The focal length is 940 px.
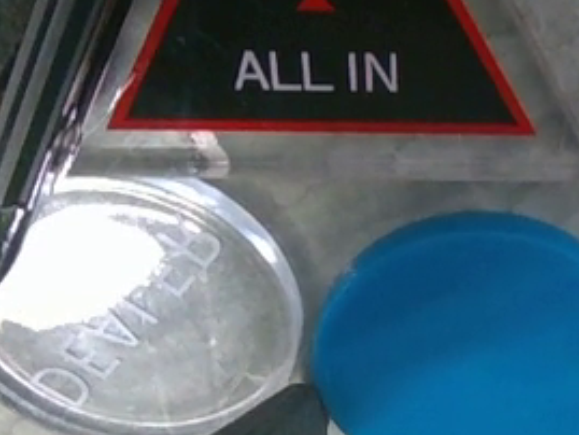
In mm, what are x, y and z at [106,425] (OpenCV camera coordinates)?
(-29, 34, 161)

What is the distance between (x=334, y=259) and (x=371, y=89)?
0.092ft

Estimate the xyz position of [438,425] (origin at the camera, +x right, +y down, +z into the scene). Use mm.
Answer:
(23, 33, 146)

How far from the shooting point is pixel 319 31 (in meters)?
0.120

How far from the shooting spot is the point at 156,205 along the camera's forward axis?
137 mm

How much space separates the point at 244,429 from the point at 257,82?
44 mm

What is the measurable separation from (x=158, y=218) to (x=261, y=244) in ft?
0.047

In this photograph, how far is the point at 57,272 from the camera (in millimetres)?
145

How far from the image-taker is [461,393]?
0.464 ft

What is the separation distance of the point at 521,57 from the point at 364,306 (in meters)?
0.043

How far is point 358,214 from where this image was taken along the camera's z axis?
0.442 feet

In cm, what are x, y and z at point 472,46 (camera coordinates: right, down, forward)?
(2.3, -2.2, 11.8)

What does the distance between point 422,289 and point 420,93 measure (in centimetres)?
2.9

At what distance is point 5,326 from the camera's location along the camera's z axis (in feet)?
0.499

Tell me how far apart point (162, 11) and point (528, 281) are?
60 millimetres

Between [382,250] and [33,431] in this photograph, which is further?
[33,431]

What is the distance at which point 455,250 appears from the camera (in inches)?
5.17

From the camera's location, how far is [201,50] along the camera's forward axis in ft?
0.404

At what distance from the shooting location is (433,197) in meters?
0.132
